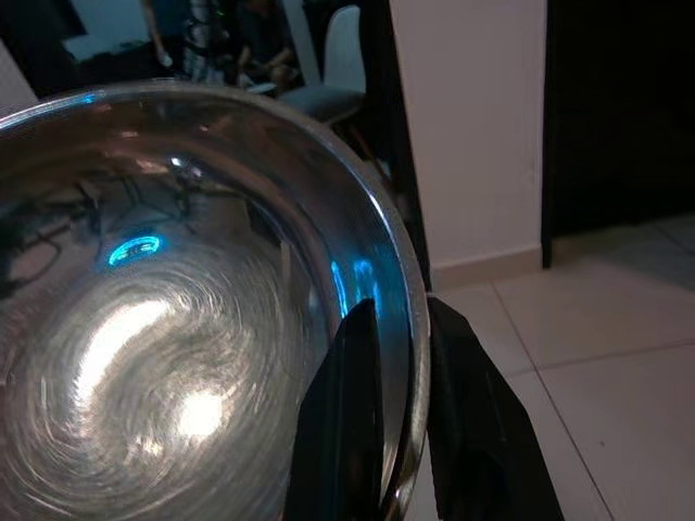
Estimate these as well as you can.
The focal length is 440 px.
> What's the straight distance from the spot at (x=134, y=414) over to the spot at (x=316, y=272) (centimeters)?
6.3 centimetres
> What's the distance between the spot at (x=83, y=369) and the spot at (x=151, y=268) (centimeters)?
3.5 centimetres
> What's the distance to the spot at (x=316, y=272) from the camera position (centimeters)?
12.9 centimetres
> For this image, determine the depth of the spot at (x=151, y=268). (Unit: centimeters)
14.0 centimetres
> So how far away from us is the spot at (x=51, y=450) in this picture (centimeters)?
12.0 centimetres
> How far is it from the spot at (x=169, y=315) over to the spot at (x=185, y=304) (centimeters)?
0.6 centimetres
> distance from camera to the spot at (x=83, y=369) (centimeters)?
13.1 centimetres
